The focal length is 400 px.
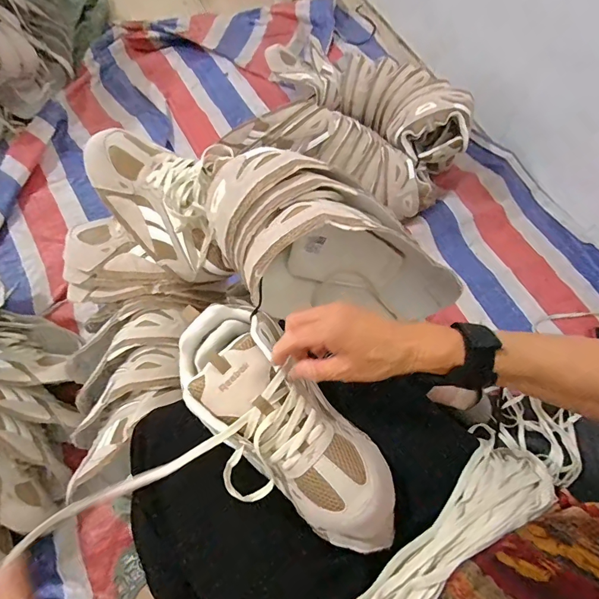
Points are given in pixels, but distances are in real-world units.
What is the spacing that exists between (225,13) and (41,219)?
794mm

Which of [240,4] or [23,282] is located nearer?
[23,282]

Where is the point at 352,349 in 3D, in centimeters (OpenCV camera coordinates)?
(4.2, 4.0, 31.7)

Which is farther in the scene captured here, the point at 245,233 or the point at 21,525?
the point at 21,525

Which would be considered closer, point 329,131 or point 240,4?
point 329,131

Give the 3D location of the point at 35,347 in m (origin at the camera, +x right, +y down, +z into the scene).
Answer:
(-0.471, 0.087, 0.711)

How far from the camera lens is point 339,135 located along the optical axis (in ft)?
2.708

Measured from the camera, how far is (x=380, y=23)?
1.165 m

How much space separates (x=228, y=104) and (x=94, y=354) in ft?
2.450

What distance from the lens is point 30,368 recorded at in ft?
2.163

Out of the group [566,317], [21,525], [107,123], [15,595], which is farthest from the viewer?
[107,123]

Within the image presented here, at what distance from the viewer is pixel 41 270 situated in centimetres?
85.8

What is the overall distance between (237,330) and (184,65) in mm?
997

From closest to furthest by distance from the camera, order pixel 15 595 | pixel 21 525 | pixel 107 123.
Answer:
pixel 15 595, pixel 21 525, pixel 107 123

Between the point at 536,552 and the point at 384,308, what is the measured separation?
0.278 meters

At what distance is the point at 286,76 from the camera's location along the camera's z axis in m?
0.947

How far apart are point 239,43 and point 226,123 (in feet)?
0.985

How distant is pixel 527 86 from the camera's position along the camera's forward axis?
0.780 m

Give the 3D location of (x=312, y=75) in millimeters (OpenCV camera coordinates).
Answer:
(30, -521, 925)

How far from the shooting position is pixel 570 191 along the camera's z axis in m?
0.819

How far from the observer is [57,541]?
2.083 feet

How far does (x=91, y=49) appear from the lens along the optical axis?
109.9 cm
